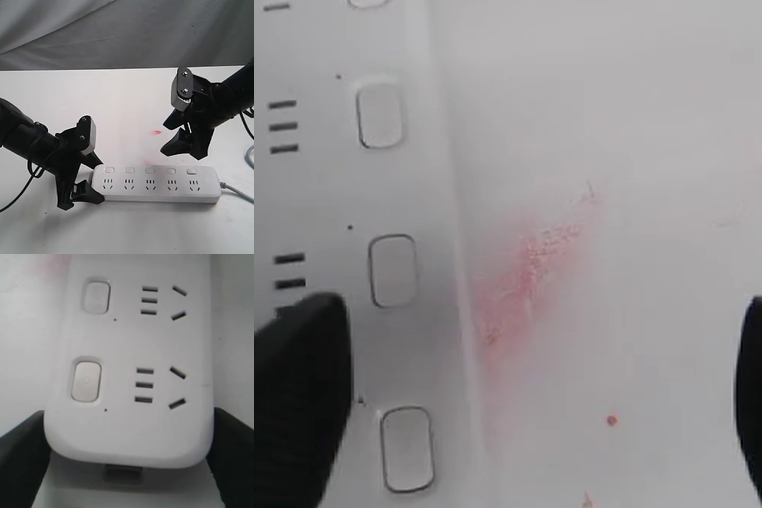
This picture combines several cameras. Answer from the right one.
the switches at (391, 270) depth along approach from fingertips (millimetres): 68
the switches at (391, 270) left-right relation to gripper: left
